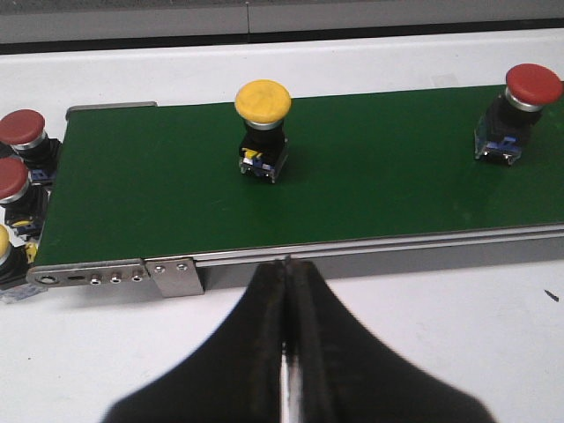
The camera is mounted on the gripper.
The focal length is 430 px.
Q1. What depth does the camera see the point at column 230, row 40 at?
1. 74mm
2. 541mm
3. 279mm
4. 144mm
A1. 2

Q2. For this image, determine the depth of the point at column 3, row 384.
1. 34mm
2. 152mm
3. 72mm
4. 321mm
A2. 4

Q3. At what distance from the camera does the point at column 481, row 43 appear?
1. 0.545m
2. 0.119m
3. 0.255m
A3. 1

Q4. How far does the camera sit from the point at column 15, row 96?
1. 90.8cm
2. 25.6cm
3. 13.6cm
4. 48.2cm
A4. 4

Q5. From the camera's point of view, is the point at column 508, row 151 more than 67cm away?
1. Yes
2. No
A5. 2

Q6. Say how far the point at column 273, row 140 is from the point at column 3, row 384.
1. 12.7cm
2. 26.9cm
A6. 2

